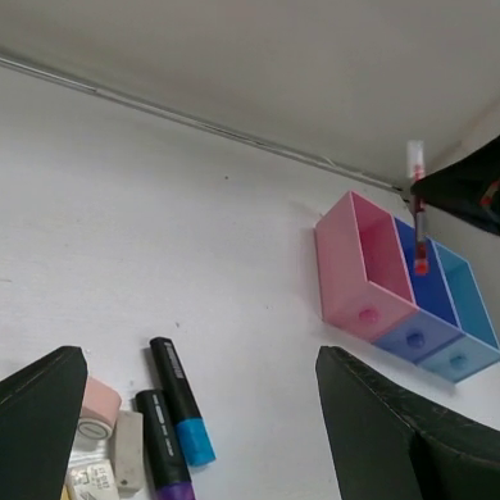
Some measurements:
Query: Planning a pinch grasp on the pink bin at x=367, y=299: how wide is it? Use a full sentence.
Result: The real width of the pink bin at x=367, y=299 is roughly 102 millimeters.
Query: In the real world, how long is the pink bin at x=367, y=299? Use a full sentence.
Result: End to end, the pink bin at x=367, y=299 spans about 178 millimeters.
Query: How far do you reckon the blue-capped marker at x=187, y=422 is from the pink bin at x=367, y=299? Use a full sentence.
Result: The blue-capped marker at x=187, y=422 and the pink bin at x=367, y=299 are 259 millimeters apart.
